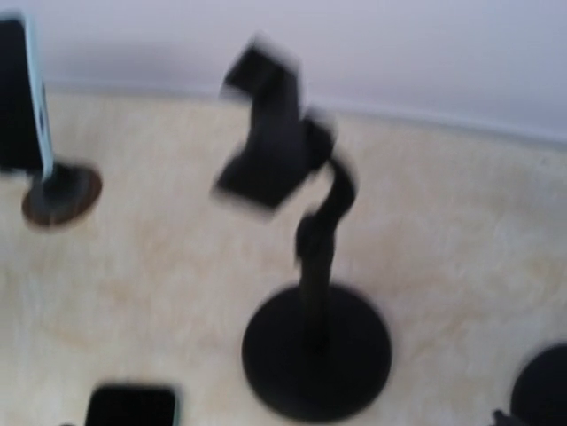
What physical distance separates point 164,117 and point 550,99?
1.511 ft

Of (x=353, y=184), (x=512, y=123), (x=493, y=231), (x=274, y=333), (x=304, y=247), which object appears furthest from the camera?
(x=512, y=123)

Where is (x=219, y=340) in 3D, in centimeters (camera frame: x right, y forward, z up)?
(-4.7, 34.9, -10.0)

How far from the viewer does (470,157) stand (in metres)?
0.461

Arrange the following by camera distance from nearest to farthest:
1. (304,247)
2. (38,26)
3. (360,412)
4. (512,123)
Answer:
(304,247), (360,412), (512,123), (38,26)

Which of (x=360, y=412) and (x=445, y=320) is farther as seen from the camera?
(x=445, y=320)

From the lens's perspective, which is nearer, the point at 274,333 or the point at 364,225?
the point at 274,333

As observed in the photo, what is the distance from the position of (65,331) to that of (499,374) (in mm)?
354

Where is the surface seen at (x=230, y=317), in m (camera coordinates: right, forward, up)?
(-0.039, 0.361, -0.084)

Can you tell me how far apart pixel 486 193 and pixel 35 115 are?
1.415ft

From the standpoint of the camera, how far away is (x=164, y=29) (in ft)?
1.762

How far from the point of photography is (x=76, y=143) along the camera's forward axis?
525mm

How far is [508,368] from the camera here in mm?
312

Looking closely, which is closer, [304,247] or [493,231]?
[304,247]

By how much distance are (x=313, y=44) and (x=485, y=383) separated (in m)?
0.394

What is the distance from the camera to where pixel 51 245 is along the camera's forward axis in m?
0.424

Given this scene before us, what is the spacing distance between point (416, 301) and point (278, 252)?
0.414ft

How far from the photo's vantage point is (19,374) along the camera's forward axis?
0.335 metres

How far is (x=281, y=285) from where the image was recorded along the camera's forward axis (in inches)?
14.86

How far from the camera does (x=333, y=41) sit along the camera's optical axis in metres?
0.494

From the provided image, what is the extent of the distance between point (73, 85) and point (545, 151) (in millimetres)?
655

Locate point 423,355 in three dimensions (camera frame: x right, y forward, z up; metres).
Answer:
(0.110, 0.327, -0.108)

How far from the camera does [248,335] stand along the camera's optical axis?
1.105ft
